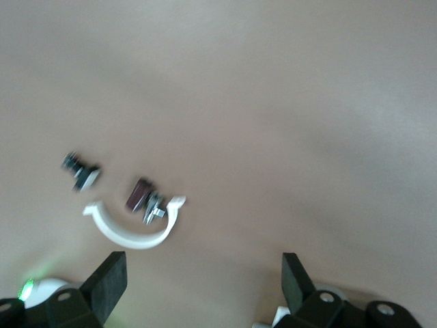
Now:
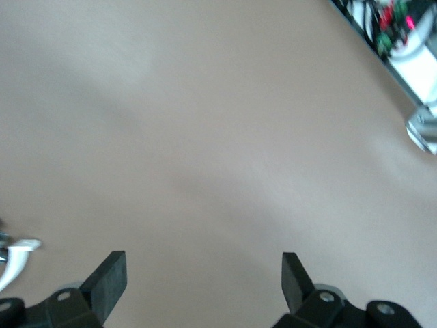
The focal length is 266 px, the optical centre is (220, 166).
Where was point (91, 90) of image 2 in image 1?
[204, 55]
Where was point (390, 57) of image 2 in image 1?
out of view
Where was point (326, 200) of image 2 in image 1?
out of view
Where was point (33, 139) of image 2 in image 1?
[164, 112]
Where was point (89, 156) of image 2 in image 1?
[212, 119]
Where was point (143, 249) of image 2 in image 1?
[272, 198]
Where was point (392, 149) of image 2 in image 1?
out of view
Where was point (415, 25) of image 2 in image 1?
out of view
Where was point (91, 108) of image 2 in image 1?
[206, 73]
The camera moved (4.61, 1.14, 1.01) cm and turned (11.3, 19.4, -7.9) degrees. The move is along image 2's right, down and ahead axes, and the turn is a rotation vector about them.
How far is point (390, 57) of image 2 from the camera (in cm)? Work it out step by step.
Same point in image 1: out of view, so can't triangulate
Estimated depth: about 42.7 cm
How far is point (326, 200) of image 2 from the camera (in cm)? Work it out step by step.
Same point in image 1: out of view, so can't triangulate
Estimated depth: about 46.2 cm
